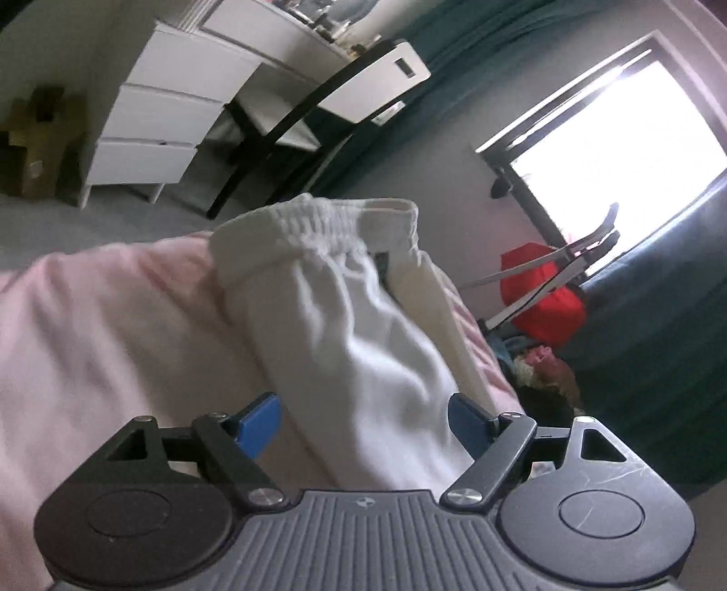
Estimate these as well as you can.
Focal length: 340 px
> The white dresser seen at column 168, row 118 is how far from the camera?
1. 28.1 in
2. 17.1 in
1.
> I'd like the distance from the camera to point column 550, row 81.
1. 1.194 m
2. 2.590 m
1.
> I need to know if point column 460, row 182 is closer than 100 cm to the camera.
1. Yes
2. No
2.
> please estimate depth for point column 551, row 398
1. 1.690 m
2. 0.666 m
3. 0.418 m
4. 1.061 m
4.
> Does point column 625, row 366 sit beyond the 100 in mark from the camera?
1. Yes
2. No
2.
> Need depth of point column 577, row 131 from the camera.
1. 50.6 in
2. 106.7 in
1.
